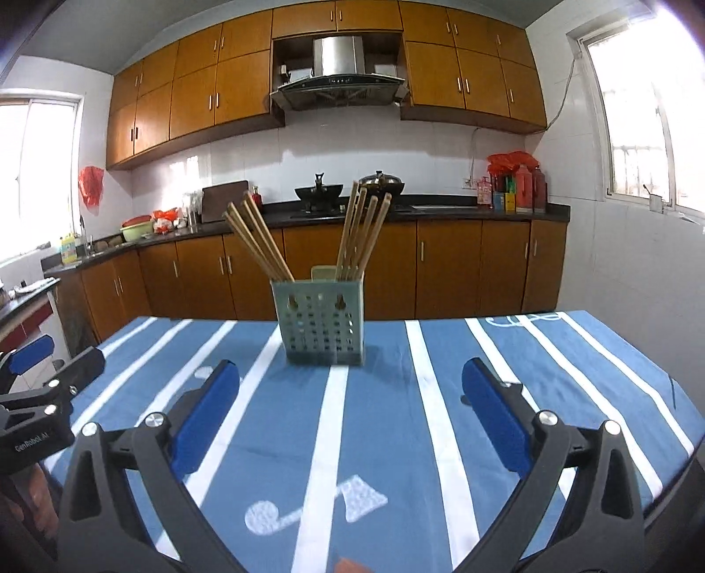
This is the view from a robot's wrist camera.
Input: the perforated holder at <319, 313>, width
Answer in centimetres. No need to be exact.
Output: Somewhere near 13 cm.
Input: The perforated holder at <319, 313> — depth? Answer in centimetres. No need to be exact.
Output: 39 cm or so.
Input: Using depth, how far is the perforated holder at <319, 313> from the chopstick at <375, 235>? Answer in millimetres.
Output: Close to 142 mm.
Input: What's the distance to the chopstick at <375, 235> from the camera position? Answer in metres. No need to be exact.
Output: It's 0.32 m away.
